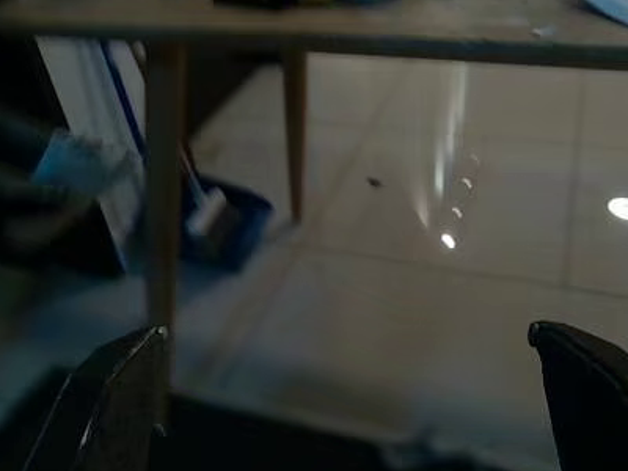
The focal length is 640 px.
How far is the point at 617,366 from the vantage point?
0.286ft

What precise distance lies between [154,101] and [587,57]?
1.653 feet

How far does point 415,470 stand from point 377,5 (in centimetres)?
71.4

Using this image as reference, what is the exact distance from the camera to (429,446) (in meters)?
1.016

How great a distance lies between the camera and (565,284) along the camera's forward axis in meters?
1.266

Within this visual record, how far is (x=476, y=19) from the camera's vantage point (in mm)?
554

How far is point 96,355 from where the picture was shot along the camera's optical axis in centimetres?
9.3

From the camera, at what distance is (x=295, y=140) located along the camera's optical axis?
1240mm

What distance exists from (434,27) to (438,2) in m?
0.065

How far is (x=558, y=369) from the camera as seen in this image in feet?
0.334

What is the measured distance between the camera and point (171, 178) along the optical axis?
32.26 inches

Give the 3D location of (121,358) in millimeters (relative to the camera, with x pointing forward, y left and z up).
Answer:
(91, 28, -18)

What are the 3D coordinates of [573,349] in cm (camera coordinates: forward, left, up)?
(9.7, -4.1, -1.8)

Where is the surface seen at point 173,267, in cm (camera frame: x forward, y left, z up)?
(92.2, 20.9, -4.7)

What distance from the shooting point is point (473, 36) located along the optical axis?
525mm
